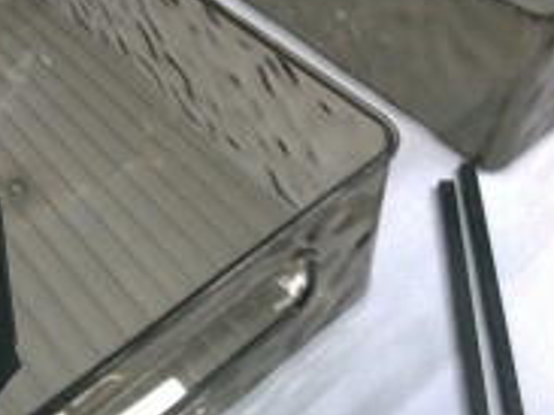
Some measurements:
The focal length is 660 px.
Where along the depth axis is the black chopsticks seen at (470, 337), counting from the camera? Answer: 22.3 cm.
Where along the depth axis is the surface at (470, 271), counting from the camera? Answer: 24.1 cm.
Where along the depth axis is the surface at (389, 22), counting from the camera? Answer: 25.9 cm.
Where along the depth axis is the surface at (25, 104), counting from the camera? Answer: 29.5 cm.
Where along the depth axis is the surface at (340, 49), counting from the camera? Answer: 29.7 cm.
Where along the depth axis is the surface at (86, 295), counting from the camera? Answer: 23.7 cm.
